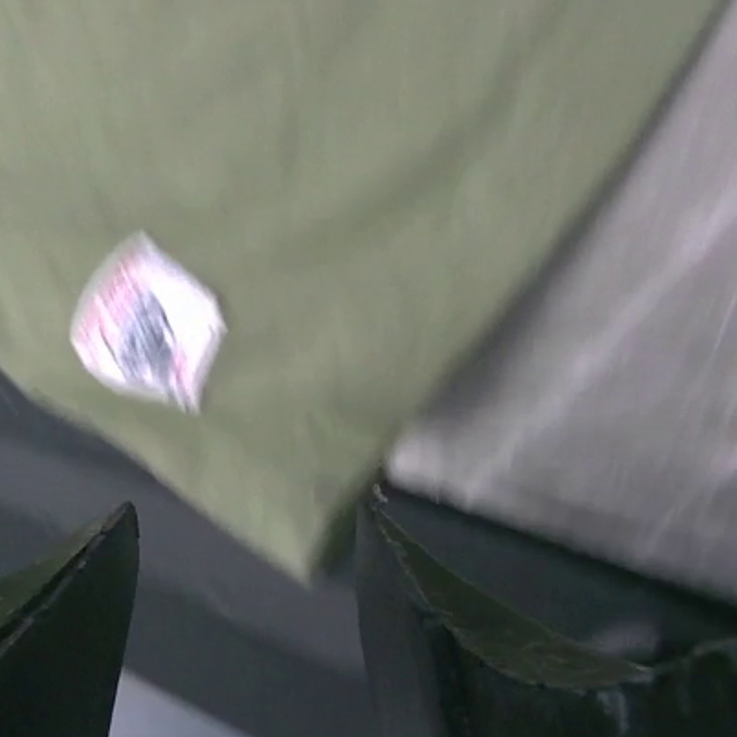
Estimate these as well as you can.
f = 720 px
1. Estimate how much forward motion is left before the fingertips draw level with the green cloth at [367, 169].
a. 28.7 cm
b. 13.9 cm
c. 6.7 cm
c. 6.7 cm
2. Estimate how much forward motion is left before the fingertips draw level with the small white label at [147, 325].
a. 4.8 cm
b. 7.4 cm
b. 7.4 cm
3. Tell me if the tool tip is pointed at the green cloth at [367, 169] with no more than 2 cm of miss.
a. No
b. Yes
a. No
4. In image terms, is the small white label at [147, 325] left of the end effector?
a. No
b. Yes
b. Yes
